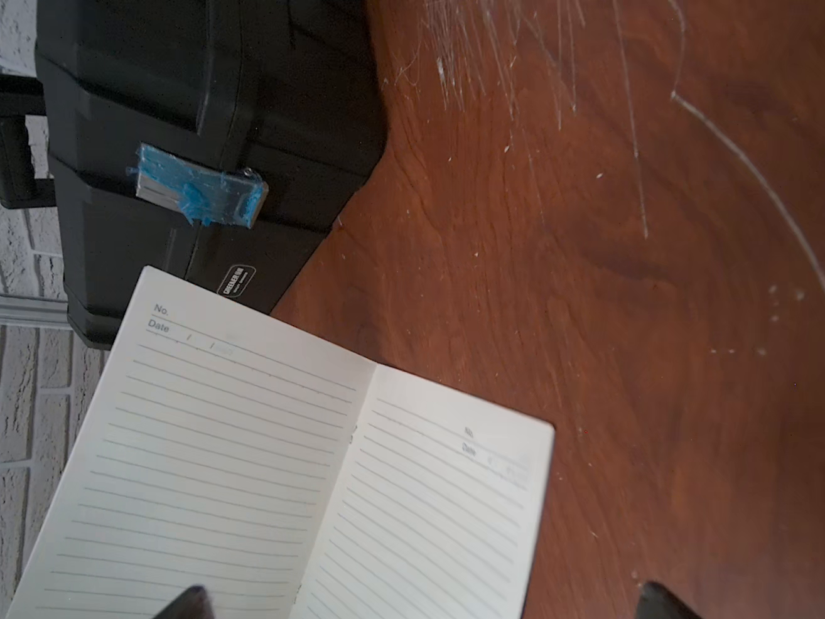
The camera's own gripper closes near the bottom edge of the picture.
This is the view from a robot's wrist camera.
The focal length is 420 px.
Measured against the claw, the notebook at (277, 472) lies left.
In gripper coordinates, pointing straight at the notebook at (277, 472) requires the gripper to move down.
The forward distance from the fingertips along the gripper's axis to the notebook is 6in.
